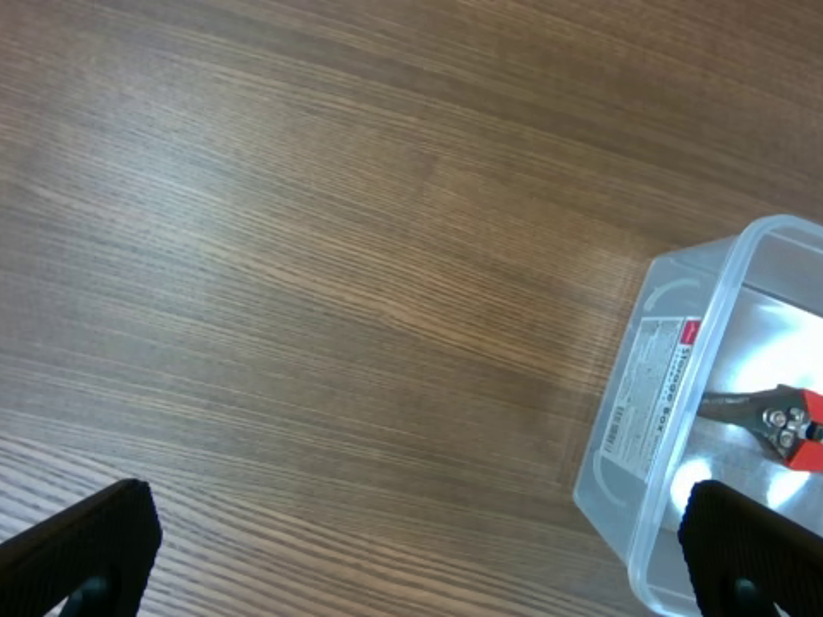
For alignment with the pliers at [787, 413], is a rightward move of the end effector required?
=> yes
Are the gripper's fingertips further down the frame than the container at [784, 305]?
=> yes
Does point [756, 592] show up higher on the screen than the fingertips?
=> no
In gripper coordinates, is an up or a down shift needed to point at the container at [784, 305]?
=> down
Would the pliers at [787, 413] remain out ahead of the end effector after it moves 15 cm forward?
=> yes
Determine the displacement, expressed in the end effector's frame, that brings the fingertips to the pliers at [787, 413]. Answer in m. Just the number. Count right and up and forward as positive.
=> [0.225, -0.136, 0.209]
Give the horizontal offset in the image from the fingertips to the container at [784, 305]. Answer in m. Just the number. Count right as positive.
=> 0.230
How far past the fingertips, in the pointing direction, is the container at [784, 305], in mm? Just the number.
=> 248
